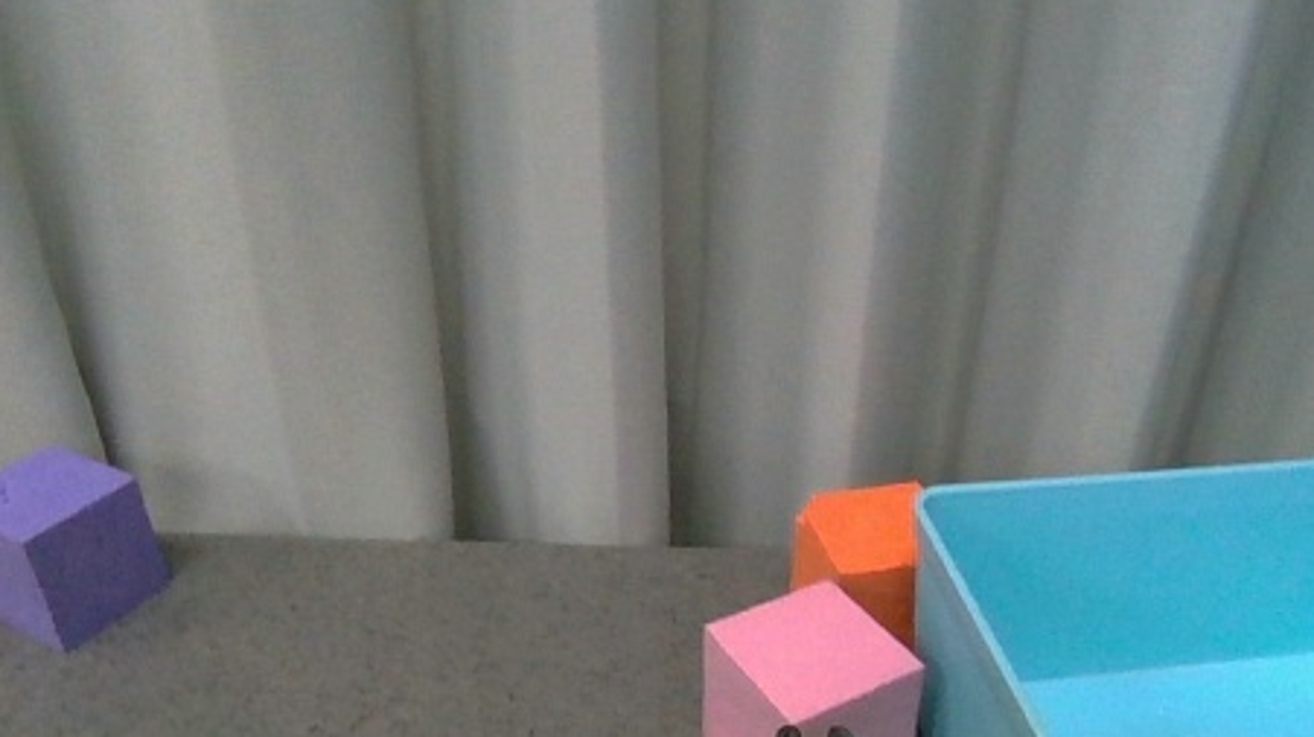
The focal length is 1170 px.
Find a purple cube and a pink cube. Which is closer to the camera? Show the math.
Purple cube: pixel (50, 534), depth ≈ 48.8 cm
Pink cube: pixel (808, 659), depth ≈ 40.9 cm
Depths: 40.9 < 48.8
Closer: pink cube
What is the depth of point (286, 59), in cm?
44.9
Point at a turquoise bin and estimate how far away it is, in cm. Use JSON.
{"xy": [1274, 723], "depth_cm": 46.7}
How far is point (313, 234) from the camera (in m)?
0.486
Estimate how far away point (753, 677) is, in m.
0.401
